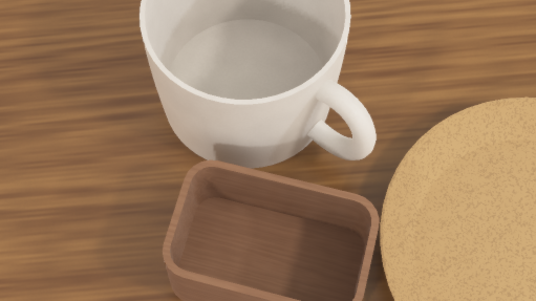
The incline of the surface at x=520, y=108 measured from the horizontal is 40°.
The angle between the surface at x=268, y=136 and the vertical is 3°.
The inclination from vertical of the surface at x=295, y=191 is 1°.
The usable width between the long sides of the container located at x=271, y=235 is 0.048 metres.
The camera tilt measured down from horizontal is 65°.
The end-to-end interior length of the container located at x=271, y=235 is 0.078 metres.
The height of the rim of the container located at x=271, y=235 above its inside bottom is 0.035 metres.
